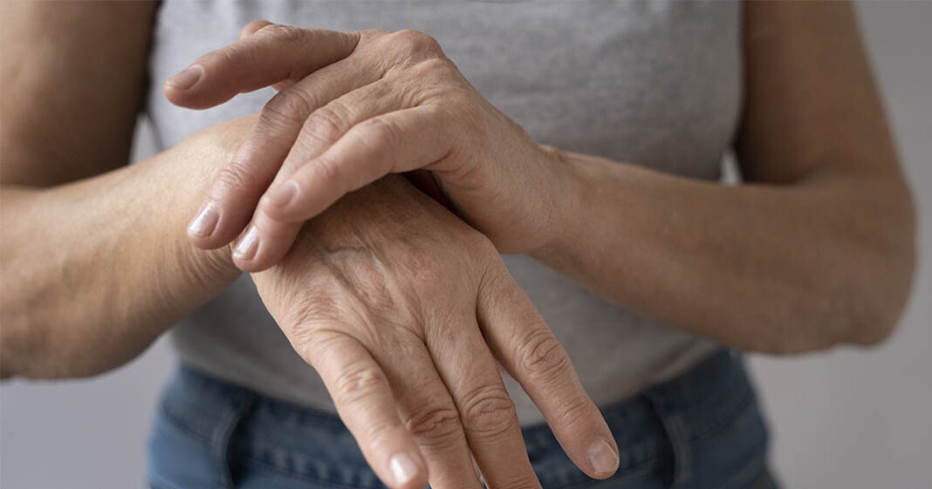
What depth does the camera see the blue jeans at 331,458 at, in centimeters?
I'd estimate 62.4 cm.
